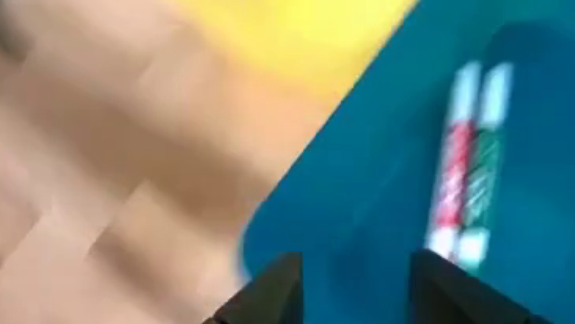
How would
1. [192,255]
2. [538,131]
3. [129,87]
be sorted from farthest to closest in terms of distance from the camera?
[129,87], [192,255], [538,131]

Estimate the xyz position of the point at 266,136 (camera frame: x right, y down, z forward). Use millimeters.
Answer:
(-10, -13, 260)

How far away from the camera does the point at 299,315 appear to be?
88 mm

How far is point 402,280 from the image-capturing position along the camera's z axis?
8.30 inches

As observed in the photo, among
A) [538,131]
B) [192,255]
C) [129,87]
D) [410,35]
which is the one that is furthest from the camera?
[129,87]

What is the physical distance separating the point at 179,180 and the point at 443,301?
0.665 feet

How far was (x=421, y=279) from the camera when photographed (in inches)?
3.56

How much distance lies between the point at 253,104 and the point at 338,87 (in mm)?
46

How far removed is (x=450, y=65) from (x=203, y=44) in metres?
0.14

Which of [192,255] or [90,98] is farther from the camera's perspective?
[90,98]

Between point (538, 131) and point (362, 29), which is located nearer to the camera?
point (538, 131)

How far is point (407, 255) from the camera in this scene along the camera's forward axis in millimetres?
214

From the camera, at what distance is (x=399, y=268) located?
0.700ft

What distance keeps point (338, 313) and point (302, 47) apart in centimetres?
13.8

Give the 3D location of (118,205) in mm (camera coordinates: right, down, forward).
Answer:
(-89, 23, 272)

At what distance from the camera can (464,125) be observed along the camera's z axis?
21.7 centimetres

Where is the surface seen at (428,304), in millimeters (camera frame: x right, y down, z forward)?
(25, 25, 87)

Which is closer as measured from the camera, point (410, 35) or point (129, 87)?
point (410, 35)

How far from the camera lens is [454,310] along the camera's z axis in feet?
0.25

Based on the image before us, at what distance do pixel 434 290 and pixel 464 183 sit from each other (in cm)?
13.4

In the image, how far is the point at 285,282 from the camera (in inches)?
3.44

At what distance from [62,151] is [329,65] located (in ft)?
0.53

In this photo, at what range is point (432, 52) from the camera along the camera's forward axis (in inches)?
8.11
